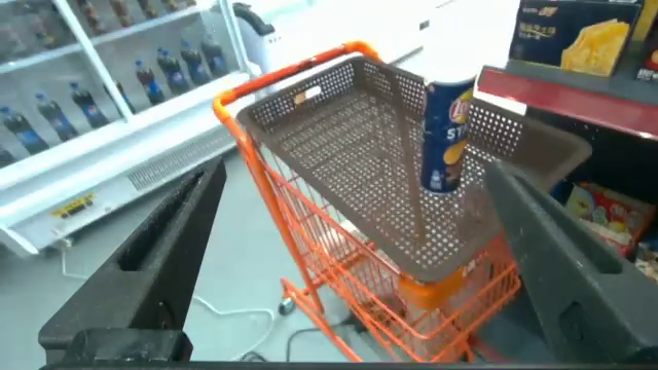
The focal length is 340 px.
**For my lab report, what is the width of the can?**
5.7 cm.

